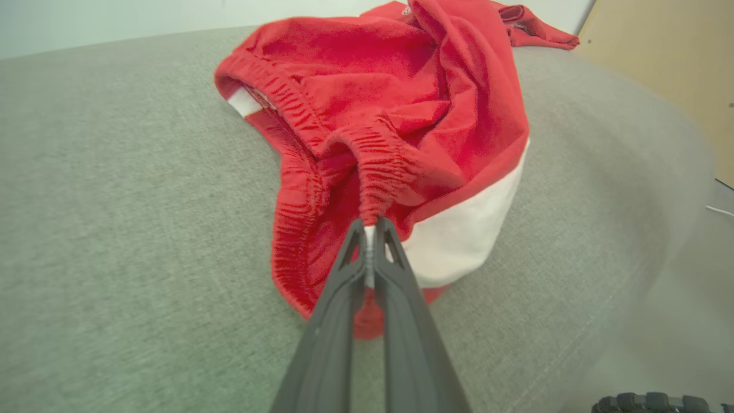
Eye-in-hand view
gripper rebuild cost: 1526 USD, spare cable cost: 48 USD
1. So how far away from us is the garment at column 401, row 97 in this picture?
0.196 metres
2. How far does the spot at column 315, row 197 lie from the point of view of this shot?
0.138 metres
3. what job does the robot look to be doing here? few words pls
Gripping or handling a red garment
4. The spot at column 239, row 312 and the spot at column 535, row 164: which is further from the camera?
the spot at column 535, row 164
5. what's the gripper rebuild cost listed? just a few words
1526 USD
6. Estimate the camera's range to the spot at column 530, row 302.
0.147 metres
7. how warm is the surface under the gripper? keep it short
Can't tell from a photo
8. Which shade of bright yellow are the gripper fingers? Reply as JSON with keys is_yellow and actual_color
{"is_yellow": false, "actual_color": "dark grey"}
